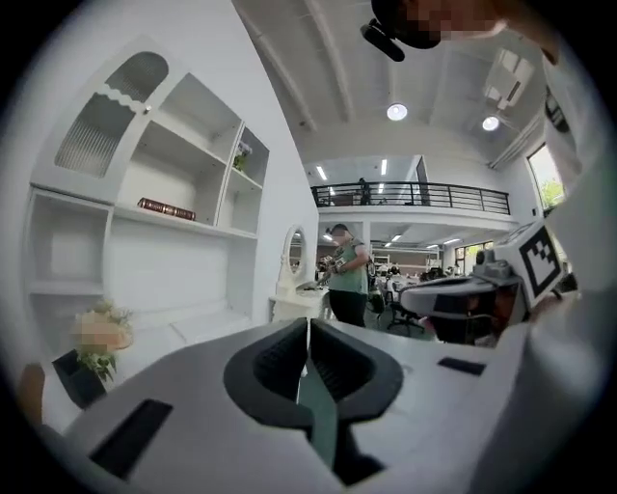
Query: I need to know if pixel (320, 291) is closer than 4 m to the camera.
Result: yes
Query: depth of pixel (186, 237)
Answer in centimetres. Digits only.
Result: 66
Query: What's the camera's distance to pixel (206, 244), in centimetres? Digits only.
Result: 78
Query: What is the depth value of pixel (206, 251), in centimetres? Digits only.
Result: 79
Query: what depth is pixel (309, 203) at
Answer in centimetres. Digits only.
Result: 237
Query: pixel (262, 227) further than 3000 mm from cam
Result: no
